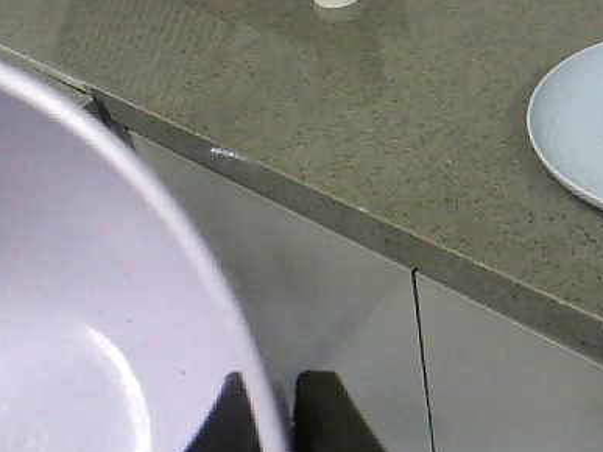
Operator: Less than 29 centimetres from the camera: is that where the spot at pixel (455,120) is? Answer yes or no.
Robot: no
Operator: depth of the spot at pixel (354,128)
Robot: That's 68.9 centimetres.
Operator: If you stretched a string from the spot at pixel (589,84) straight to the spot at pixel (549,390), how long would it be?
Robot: About 25.2 centimetres.
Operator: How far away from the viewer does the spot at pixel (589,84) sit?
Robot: About 64.6 centimetres.
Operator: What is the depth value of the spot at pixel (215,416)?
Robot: Close to 9.9 centimetres.
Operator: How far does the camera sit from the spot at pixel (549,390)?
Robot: 61.4 centimetres from the camera.
